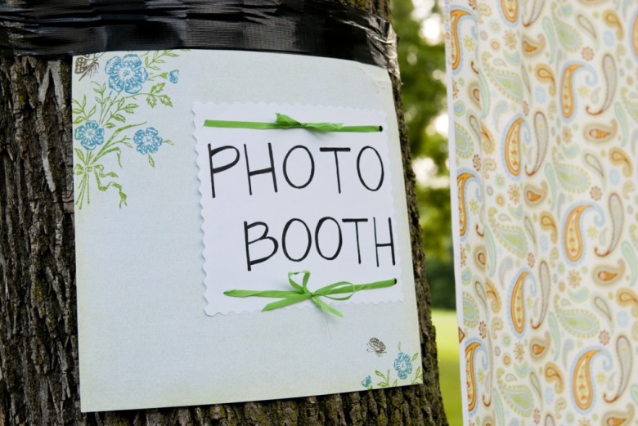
the spot at pixel (74, 102) camera distance: 38.5 inches
distance from camera to the green ribbon bow near (292, 124): 39.0 inches
estimated 3D distance, the green ribbon bow near (292, 124) to the white paper square near (168, 237): 6.0 inches
estimated depth of the white paper square near (168, 237): 37.5 inches
